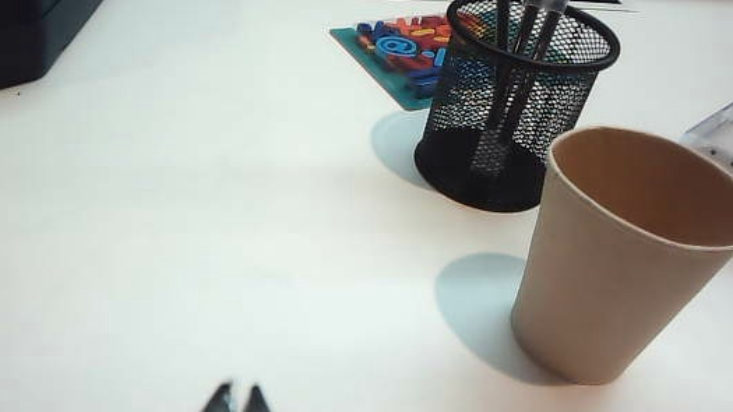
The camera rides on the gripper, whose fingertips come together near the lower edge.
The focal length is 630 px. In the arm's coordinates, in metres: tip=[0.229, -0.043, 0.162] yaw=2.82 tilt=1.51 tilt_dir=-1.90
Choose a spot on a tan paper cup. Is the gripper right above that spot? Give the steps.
Tan paper cup: at (628, 249)
Going straight down, the gripper lands: below the picture
Offset right in the picture: about 0.128 m
Offset up in the picture: about 0.112 m
Picture right, in the arm's axes = (cos(yaw), sin(yaw)) = (cos(2.82), sin(2.82)) = (-0.949, 0.316)
Picture up, in the arm's axes = (-sin(yaw), cos(yaw)) = (-0.316, -0.949)
Move = offset right * picture right + offset up * picture up = 0.128 * (-0.949, 0.316) + 0.112 * (-0.316, -0.949) = (-0.157, -0.066) m
Target = tip + move = (0.229, -0.043) + (-0.157, -0.066) = (0.072, -0.109) m
Length of the move = sqrt((-0.157)^2 + (-0.066)^2) = 0.170 m
Lined up (within 0.02 m)? 0.170 >= 0.02, so no
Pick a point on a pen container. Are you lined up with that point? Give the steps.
Pen container: at (515, 108)
Going straight down, the gripper lands: below the picture
Offset right in the picture: about 0.123 m
Offset up in the picture: about 0.232 m
Picture right, in the arm's axes = (cos(yaw), sin(yaw)) = (cos(2.82), sin(2.82)) = (-0.949, 0.316)
Picture up, in the arm's axes = (-sin(yaw), cos(yaw)) = (-0.316, -0.949)
Move = offset right * picture right + offset up * picture up = 0.123 * (-0.949, 0.316) + 0.232 * (-0.316, -0.949) = (-0.190, -0.181) m
Target = tip + move = (0.229, -0.043) + (-0.190, -0.181) = (0.039, -0.224) m
Length of the move = sqrt((-0.190)^2 + (-0.181)^2) = 0.262 m
Lined up (within 0.02 m)? 0.262 >= 0.02, so no
